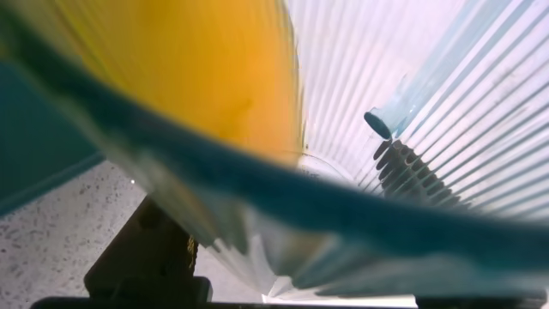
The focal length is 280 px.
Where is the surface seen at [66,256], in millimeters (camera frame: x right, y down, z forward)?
(-135, 65, 181)

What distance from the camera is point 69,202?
17.7cm

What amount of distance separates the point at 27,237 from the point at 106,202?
0.175 ft

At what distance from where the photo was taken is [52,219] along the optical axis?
16.8cm

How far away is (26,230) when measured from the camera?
6.09 inches

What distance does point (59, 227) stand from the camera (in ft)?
0.567

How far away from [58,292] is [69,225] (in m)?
0.044

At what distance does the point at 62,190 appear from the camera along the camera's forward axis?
17.1cm

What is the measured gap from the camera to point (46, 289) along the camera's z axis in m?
0.172

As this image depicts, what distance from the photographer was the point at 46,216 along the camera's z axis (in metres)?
0.164

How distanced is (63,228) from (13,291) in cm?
3.8

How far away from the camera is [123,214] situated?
223mm

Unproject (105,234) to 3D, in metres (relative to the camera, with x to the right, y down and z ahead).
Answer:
(-0.126, 0.058, 0.209)

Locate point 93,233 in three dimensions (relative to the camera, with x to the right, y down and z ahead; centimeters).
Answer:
(-12.9, 5.4, 19.8)

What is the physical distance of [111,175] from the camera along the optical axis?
205mm
